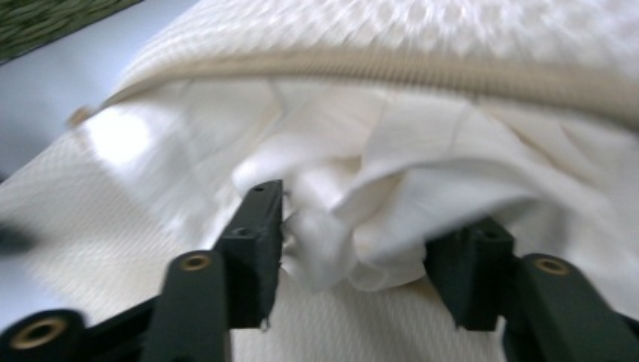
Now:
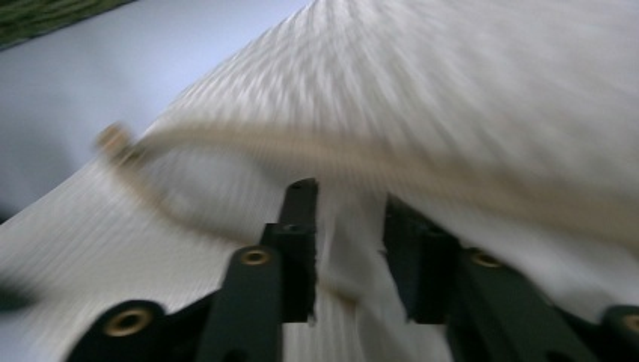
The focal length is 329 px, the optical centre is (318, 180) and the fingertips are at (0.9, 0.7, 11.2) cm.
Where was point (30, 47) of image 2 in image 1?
[11, 66]
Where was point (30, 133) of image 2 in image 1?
[18, 132]
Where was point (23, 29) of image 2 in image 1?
[4, 52]
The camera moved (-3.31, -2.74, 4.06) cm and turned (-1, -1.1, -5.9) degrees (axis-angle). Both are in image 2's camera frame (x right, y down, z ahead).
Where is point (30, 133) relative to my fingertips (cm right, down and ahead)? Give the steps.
Match in image 1: (18, 132)
Lens distortion: small
Without the rotation = (18, 132) rotated by (1, 1.1, 5.9) degrees = (35, 97)
Shift in y = 97 - 133 = -36 px
Pixels from centre = 97 - 180 = -83 px
Depth = (focal length · move down - pixels from centre · move ahead) / shift = (329 · (-2.74) - (-83) · 4.06) / (-36) = (-901.46 - (-336.98)) / (-36) = -564.48 / (-36) = 15.7 cm
Right of the camera ≈ -13.9 cm
Down from the camera ≈ -2.3 cm
Offset = (right, down, depth) - fingertips = (-13.9, -2.3, 15.7) - (0.9, 0.7, 11.2) = (-14.8, -3.0, 4.5) cm
Between the fingers? no
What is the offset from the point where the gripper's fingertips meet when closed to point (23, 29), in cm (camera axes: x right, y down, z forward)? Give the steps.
Match in image 1: (4, 52)
Lens distortion: small
Without the rotation = (4, 52) rotated by (1, 1.1, 5.9) degrees = (28, 17)
Shift in y = 17 - 29 = -12 px
Pixels from centre = 17 - 180 = -163 px
Depth = (focal length · move down - pixels from centre · move ahead) / shift = (329 · (-2.74) - (-163) · 4.06) / (-12) = (-901.46 - (-661.78)) / (-12) = -239.68 / (-12) = 20.0 cm
Right of the camera ≈ -18.1 cm
Down from the camera ≈ -9.2 cm
Offset = (right, down, depth) - fingertips = (-18.1, -9.2, 20.0) - (0.9, 0.7, 11.2) = (-19.0, -9.9, 8.8) cm
Between the fingers? no
